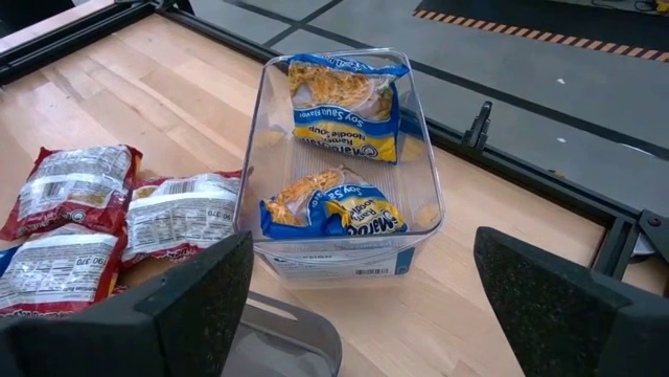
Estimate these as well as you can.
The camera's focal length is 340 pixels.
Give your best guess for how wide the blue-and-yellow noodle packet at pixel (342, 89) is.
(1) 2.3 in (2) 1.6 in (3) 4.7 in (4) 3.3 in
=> (3) 4.7 in
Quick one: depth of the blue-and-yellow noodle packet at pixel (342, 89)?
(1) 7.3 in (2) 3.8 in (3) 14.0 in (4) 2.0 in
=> (3) 14.0 in
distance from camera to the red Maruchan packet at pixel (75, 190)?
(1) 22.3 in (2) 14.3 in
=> (2) 14.3 in
